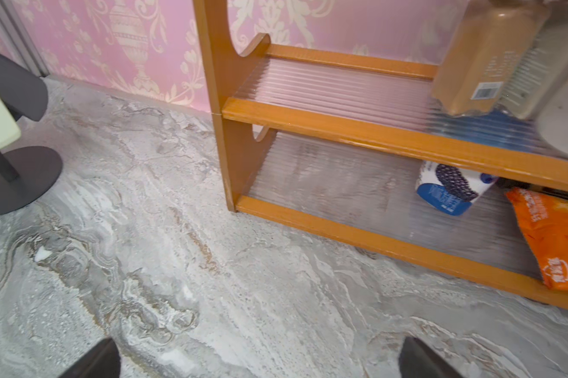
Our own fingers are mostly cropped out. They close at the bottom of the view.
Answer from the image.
[INFO] lateral correction for the kitchen utensil rack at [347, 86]: 9.3 centimeters to the right
[INFO] forward distance from the gripper tips along the gripper's axis to the kitchen utensil rack: 25.9 centimeters
[INFO] Up/down (gripper camera) from the gripper axis to the kitchen utensil rack: up
